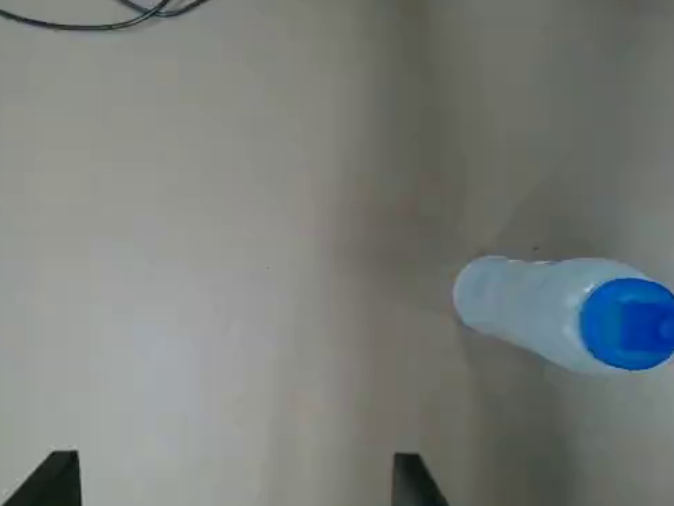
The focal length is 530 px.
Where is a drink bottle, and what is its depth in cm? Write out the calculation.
Position in the image: (558, 315)
Edge pixels: (576, 371), (579, 258)
Size in pixels = √((579 − 576)² + (371 − 258)²) = 113 px
Physical size ≈ 8.6 cm
Depth = focal length × physical size ÷ size in pixels = 530 × 8.6 ÷ 113 = 40.3 cm
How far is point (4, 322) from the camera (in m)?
0.60
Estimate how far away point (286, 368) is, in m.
0.60
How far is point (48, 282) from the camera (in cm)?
59.7
